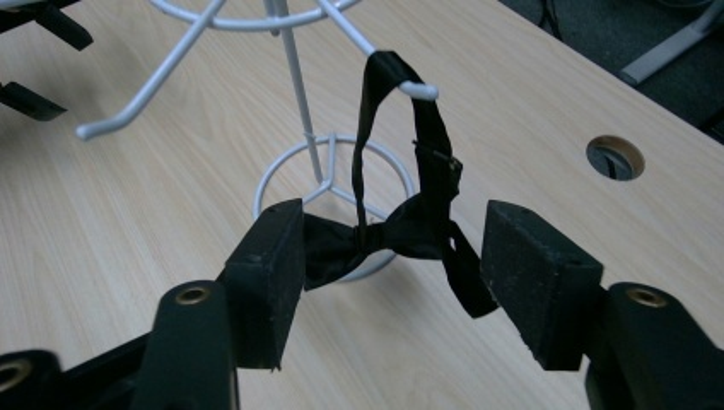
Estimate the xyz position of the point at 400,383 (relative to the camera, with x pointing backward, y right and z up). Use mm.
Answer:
(-255, 27, -123)

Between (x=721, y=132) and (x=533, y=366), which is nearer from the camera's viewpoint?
(x=533, y=366)

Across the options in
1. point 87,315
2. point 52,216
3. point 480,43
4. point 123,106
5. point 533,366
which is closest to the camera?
point 533,366

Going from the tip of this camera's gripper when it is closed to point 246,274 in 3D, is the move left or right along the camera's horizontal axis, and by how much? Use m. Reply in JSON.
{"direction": "left", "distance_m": 0.030}

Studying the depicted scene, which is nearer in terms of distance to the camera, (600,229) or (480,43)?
(600,229)

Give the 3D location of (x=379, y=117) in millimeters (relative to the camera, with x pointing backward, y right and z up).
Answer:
(-362, 18, 85)

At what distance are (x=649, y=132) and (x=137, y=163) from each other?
1.581 ft

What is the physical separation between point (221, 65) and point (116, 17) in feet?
0.546

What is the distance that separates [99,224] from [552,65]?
0.463m

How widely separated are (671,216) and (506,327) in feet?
0.579

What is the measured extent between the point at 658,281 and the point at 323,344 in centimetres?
25.8

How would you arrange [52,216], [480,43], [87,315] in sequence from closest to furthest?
[87,315]
[52,216]
[480,43]

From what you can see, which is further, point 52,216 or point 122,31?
point 122,31

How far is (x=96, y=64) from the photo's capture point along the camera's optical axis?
40.8cm

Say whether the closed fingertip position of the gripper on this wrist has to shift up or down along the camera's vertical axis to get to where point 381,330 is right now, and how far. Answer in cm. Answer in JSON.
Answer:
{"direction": "down", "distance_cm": 8.5}

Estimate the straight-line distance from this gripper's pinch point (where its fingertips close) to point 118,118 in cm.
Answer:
7.8

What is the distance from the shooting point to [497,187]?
0.323 meters

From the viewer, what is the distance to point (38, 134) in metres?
0.366

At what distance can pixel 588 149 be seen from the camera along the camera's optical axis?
0.345 meters

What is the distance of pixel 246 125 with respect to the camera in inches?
14.20

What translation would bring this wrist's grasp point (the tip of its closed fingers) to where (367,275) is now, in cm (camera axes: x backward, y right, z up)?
(-17.7, -0.4, -4.9)

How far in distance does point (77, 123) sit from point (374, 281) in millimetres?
337

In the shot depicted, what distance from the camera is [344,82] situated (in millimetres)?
384

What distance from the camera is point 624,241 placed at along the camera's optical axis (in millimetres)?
297

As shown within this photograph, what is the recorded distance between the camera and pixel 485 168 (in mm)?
332

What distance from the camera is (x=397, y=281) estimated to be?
11.31 inches

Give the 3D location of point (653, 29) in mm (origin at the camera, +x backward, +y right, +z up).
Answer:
(-1402, 1110, 665)
